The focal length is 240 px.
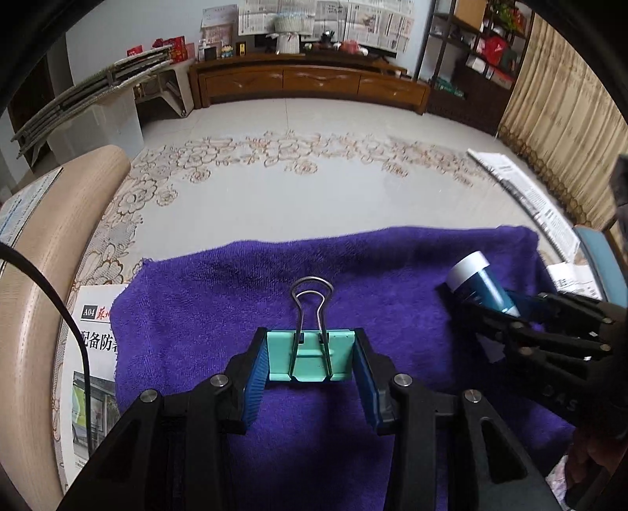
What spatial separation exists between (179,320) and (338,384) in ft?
0.32

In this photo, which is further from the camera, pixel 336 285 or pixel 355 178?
pixel 355 178

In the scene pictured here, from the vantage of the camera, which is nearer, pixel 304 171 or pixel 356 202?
pixel 356 202

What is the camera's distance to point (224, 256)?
130mm

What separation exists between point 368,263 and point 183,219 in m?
0.16

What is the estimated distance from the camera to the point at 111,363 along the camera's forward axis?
120 millimetres

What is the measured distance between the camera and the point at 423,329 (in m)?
0.15

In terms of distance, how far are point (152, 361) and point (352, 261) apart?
12.9cm

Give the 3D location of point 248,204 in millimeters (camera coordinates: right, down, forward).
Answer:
(-56, -62, 206)

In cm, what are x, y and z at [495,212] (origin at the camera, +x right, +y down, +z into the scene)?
(24.3, -8.0, 24.1)

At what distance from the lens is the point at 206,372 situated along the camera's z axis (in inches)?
4.77

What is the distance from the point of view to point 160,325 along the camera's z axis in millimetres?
112

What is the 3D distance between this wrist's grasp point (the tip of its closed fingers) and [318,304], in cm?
2.4

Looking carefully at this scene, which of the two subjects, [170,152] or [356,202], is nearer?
[356,202]

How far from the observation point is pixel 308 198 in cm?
21.5

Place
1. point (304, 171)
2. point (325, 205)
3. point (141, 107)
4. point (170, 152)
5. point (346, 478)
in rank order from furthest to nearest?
point (141, 107), point (170, 152), point (304, 171), point (325, 205), point (346, 478)

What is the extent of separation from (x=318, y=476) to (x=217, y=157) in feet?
1.03

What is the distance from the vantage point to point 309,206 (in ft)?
0.69

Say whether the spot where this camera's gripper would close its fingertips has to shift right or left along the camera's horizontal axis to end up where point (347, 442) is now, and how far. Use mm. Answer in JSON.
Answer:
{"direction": "right", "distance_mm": 21}

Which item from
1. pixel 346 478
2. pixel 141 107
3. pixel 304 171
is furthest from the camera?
pixel 141 107

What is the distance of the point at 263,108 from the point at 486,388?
5.761 ft

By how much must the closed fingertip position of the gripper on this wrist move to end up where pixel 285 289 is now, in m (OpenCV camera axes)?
(-0.015, -0.025, 0.015)

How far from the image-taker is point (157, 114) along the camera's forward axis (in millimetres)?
1277

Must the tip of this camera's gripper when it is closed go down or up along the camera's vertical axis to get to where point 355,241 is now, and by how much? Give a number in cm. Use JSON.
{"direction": "up", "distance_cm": 5.4}

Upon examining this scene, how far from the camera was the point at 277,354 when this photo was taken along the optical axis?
109 millimetres

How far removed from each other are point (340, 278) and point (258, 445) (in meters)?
0.11

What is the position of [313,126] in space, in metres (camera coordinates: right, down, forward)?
(0.019, -0.842, 1.198)
